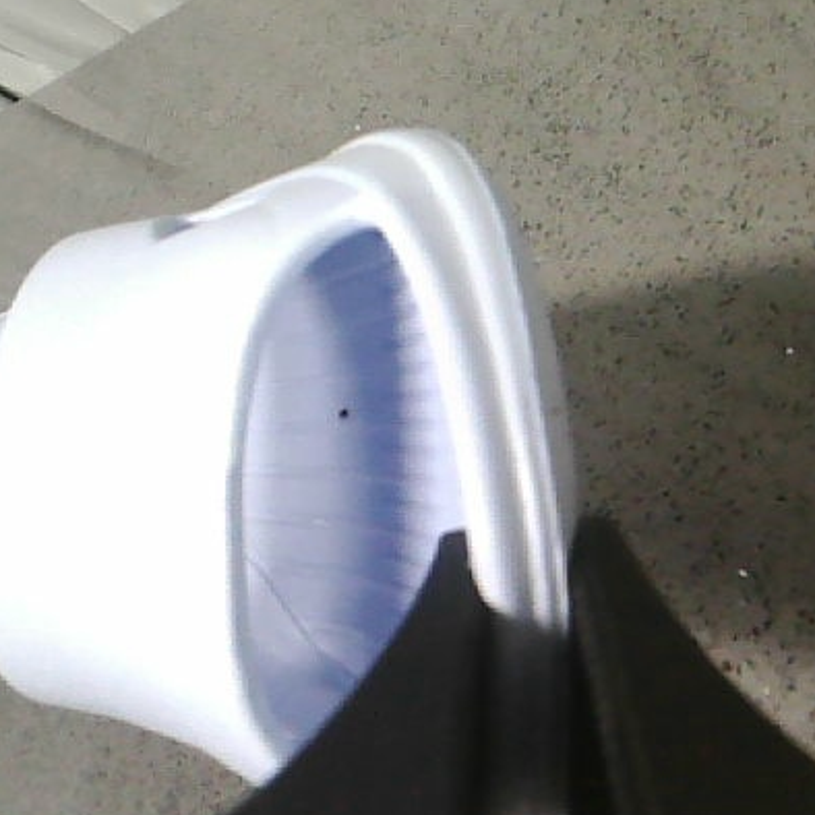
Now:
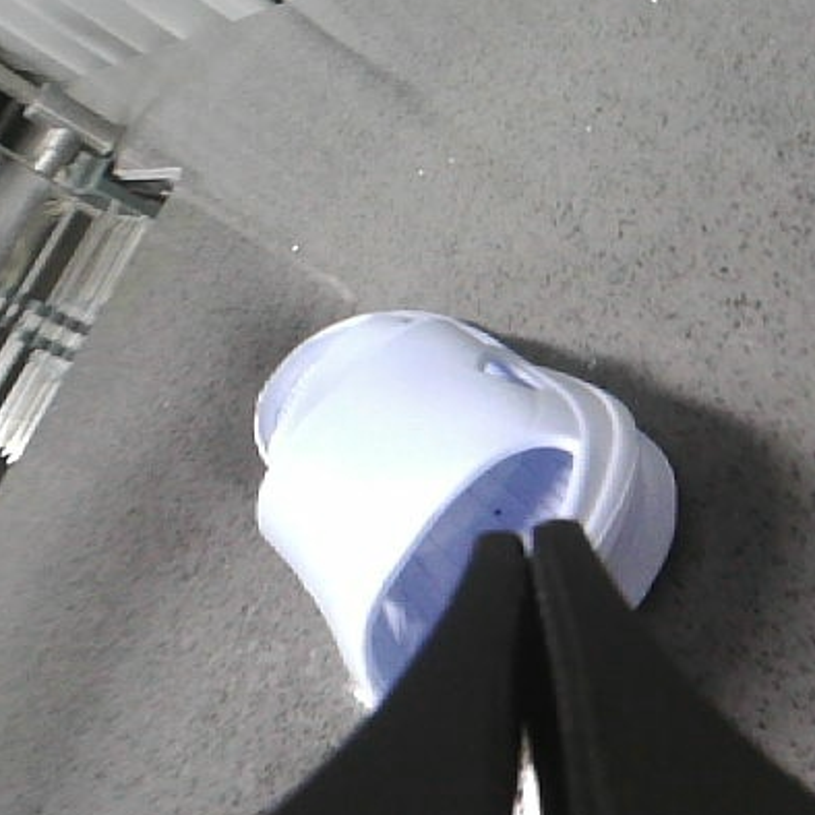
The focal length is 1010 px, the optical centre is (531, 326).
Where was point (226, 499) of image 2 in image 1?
hidden
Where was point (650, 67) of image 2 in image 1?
[402, 61]
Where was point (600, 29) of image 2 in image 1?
[350, 42]
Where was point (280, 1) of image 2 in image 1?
[17, 98]
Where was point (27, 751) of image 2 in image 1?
out of view
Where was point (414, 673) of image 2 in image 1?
on the gripper
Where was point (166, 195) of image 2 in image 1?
out of view
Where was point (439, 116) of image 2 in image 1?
[210, 157]
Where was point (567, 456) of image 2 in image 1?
moved
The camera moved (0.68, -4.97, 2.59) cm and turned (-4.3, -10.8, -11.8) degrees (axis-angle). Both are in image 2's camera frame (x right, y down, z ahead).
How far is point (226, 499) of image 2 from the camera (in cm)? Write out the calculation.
Same point in image 1: hidden, so can't triangulate
Depth ≈ 54.6 cm
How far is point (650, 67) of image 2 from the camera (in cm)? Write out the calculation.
Same point in image 1: (402, 61)
Lens distortion: small
Without the rotation = (402, 61) rotated by (4.3, 10.8, 11.8) degrees = (657, -23)
Parallax in y = -23 - 67 = -90 px
Pixels from centre = -23 - 326 = -349 px
Depth = (focal length · move down - pixels from centre · move ahead) / parallax = (1010 · (-4.97) - (-349) · 2.59) / (-90) = (-5019.7 - (-903.91)) / (-90) = -4115.79 / (-90) = 45.7 cm
